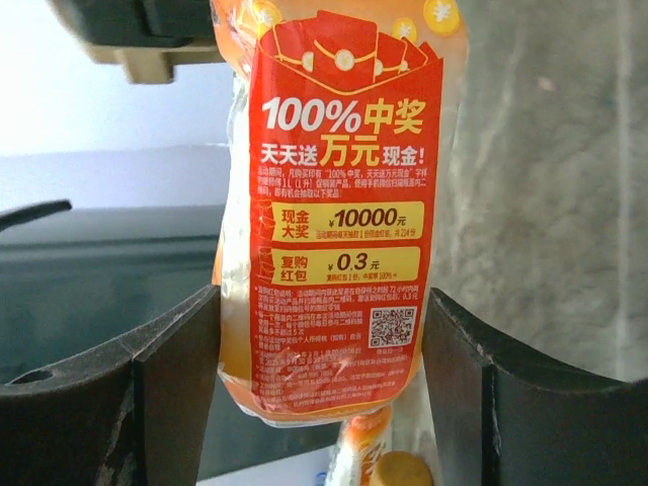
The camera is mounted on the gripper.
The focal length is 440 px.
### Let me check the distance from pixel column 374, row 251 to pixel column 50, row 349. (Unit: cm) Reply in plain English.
The vector from pixel column 374, row 251 to pixel column 50, row 349 has a length of 33.3 centimetres.

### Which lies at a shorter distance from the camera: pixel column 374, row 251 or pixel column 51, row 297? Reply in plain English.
When pixel column 374, row 251 and pixel column 51, row 297 are compared by distance to the camera, the closer is pixel column 374, row 251.

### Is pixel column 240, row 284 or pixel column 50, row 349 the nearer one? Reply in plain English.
Of pixel column 50, row 349 and pixel column 240, row 284, the one nearer the lens is pixel column 240, row 284.

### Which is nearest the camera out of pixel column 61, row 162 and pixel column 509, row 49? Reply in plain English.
Looking at pixel column 61, row 162 and pixel column 509, row 49, the camera sits closer to pixel column 509, row 49.

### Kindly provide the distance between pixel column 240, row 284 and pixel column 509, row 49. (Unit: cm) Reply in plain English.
From pixel column 240, row 284 to pixel column 509, row 49 it is 14.7 centimetres.

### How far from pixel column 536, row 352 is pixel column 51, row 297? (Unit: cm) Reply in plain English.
As the crow flies, pixel column 51, row 297 to pixel column 536, row 352 is 36.0 centimetres.

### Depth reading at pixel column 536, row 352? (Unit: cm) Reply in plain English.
The distance from the camera to pixel column 536, row 352 is 8.6 centimetres.

